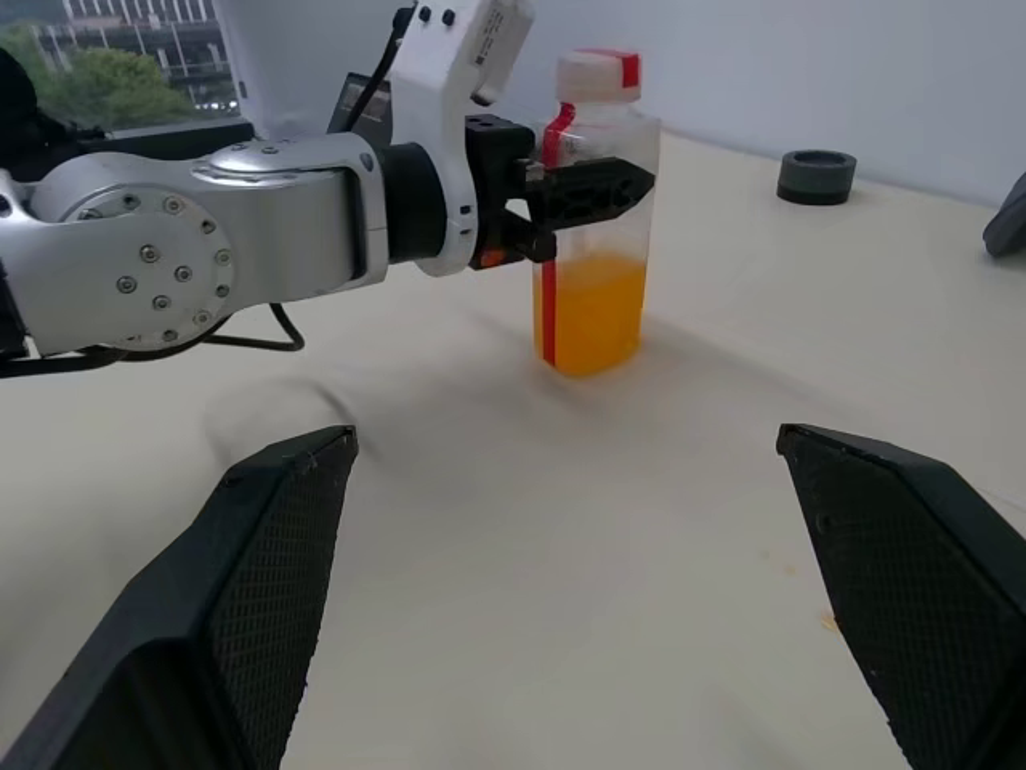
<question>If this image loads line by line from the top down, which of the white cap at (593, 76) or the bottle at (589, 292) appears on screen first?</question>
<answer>the white cap</answer>
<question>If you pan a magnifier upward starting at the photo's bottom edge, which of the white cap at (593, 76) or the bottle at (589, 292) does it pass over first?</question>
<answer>the bottle</answer>
